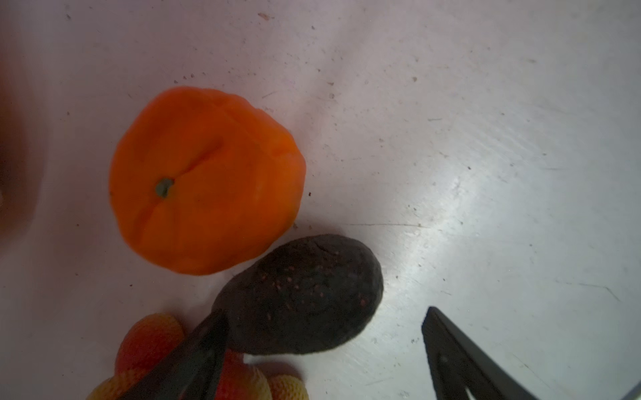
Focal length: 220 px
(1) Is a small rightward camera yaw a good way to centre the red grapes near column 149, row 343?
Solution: no
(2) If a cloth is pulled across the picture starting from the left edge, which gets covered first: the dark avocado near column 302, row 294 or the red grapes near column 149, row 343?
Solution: the red grapes
